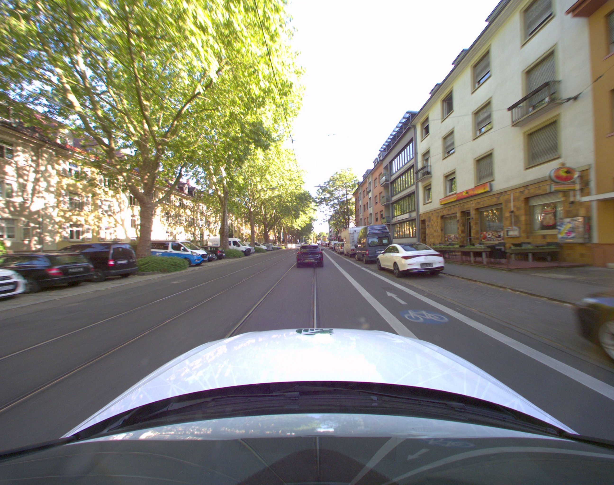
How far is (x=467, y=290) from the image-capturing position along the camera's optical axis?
6704 millimetres

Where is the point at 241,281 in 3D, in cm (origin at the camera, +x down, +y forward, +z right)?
(170, 981, -298)

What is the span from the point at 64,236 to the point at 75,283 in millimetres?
16613

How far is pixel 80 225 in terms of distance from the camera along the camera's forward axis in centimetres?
2230

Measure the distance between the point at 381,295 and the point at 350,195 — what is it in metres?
55.9

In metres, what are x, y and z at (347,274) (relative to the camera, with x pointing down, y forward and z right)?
(1.55, 10.73, 1.68)

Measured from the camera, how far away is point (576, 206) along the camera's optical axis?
31.0ft

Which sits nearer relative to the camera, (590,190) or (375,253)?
(590,190)

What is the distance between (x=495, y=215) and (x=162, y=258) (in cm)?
2085

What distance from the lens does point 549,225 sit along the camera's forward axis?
41.7ft

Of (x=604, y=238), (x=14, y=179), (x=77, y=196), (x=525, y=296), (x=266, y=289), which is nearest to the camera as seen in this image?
(x=525, y=296)

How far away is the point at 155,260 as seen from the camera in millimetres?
14006

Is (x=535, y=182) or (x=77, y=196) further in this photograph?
(x=77, y=196)

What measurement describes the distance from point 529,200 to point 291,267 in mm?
13230

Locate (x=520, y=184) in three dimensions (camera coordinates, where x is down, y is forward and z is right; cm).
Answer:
(-289, 1189, 1081)

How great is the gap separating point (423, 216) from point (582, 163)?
13242 millimetres

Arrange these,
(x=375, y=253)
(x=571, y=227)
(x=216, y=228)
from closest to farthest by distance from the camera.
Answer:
(x=571, y=227), (x=375, y=253), (x=216, y=228)

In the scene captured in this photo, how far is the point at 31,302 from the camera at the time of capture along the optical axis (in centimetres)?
707

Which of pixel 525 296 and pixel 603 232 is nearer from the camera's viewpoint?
pixel 525 296

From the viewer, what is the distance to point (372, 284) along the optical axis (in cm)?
832

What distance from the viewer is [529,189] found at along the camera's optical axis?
450 inches

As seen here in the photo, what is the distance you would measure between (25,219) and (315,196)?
1922 inches

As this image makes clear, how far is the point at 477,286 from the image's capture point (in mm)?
7190
